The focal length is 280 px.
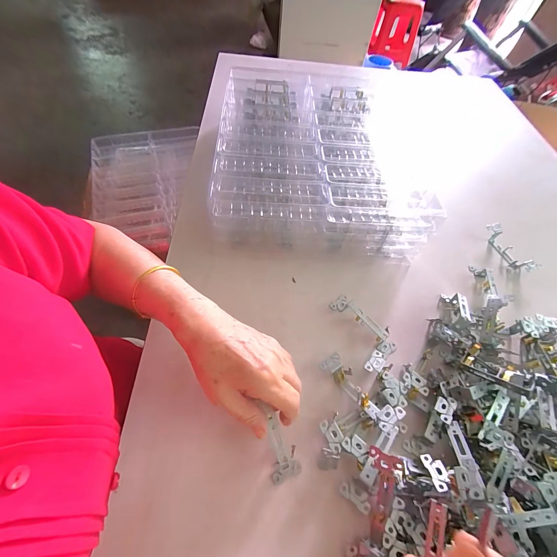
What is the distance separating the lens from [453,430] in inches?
12.16

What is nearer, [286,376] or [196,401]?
[286,376]

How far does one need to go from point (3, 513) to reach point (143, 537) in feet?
0.518

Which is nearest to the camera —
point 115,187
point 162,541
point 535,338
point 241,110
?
point 162,541

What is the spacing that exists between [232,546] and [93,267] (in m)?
0.332

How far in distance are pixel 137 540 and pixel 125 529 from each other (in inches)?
0.60

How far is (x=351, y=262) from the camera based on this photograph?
0.464m

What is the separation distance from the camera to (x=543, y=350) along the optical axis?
0.387 meters

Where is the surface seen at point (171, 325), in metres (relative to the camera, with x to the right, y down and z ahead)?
(-0.107, 0.047, 0.279)

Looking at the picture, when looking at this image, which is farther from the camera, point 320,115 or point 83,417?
point 320,115

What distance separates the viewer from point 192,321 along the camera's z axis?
27.3cm

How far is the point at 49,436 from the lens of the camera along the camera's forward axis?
0.627ft

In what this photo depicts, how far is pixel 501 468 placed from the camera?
0.896 feet

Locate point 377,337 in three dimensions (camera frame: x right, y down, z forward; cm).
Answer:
(14.0, 8.4, 39.3)

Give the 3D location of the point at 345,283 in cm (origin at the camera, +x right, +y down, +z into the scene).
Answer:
(10.7, 0.8, 44.5)

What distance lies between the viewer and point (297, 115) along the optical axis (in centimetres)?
56.6

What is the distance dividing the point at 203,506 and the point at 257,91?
2.235 feet

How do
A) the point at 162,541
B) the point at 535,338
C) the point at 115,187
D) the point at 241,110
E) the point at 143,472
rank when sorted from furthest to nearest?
the point at 115,187 → the point at 241,110 → the point at 535,338 → the point at 143,472 → the point at 162,541

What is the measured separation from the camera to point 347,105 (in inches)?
23.18

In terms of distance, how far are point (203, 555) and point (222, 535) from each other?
21 mm

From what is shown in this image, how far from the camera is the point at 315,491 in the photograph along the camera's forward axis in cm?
29.9

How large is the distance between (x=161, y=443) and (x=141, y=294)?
0.552ft
